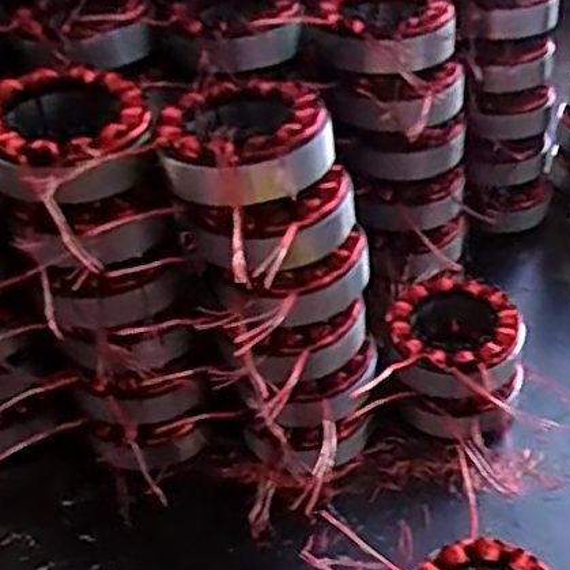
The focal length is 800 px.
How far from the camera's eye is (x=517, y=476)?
49.1cm

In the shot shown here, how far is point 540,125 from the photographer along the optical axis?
2.146 ft

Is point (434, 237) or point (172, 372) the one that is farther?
point (434, 237)

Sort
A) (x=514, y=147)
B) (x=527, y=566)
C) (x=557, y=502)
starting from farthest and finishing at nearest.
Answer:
(x=514, y=147), (x=557, y=502), (x=527, y=566)

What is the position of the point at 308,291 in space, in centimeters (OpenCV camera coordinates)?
(1.3, 0.4, 42.8)

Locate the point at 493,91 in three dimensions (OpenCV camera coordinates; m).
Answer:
(0.164, -0.152, 0.628)

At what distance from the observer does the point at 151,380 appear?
1.566 ft

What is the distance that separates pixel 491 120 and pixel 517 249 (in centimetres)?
11.3

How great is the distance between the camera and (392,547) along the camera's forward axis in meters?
0.471

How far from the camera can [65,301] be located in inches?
17.10

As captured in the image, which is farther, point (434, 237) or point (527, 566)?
point (434, 237)

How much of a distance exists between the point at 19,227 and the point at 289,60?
8.43 inches

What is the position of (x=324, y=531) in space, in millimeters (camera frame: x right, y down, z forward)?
(24, 151, 479)

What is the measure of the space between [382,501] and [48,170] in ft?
0.898

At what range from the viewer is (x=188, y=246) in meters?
0.457

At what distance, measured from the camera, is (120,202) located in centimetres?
42.7

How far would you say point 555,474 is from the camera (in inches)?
19.41

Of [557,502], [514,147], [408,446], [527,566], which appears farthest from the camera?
[514,147]

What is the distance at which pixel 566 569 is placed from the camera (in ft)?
1.478

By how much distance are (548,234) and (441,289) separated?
8.03 inches

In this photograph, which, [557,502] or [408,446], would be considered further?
[408,446]

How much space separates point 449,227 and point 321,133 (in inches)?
8.07

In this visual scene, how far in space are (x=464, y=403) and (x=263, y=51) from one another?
258 millimetres
